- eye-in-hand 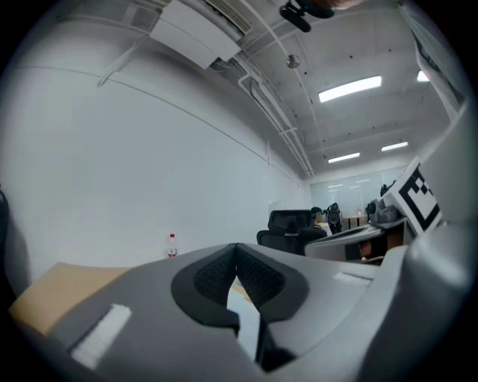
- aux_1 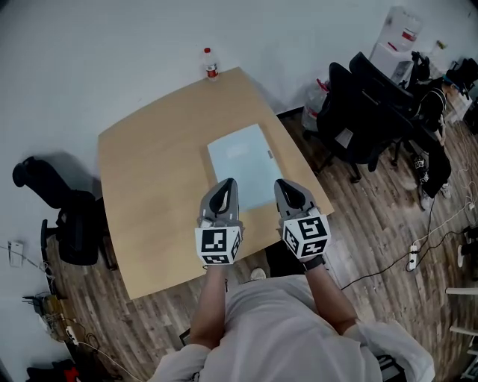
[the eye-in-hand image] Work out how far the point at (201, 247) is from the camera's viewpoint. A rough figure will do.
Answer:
Approx. 3 feet
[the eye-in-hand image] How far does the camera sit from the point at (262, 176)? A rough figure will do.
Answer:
Approx. 6 feet
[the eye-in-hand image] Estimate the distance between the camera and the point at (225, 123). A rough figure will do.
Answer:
Approx. 5 feet
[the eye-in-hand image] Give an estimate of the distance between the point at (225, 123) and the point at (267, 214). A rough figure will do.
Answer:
Approx. 5 feet
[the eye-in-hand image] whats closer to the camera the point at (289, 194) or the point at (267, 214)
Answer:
The point at (267, 214)
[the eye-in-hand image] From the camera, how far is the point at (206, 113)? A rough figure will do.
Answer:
Approx. 4 feet
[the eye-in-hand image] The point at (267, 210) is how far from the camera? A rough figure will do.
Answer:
Approx. 6 feet
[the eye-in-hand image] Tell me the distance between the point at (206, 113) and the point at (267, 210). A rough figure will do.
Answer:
Approx. 6 feet
